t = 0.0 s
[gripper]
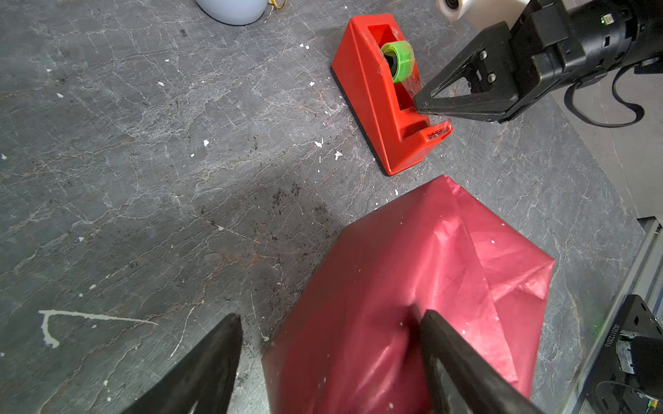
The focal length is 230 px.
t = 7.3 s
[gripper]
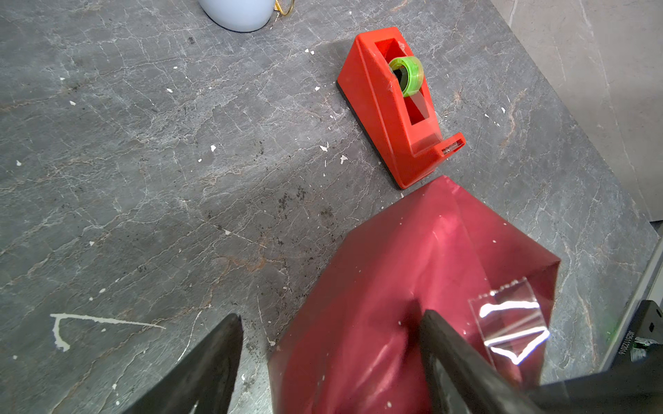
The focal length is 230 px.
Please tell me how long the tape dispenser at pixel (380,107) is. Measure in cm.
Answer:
14.9
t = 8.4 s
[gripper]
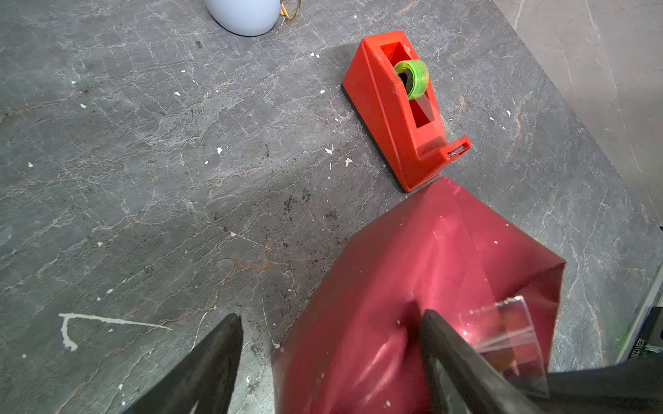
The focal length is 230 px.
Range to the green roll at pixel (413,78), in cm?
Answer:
23.2
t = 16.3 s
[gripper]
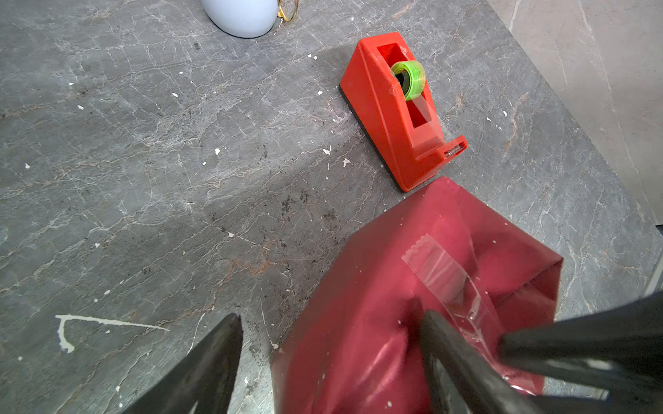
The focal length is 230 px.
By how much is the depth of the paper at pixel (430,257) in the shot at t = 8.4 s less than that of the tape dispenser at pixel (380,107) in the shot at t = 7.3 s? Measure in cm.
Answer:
14.4
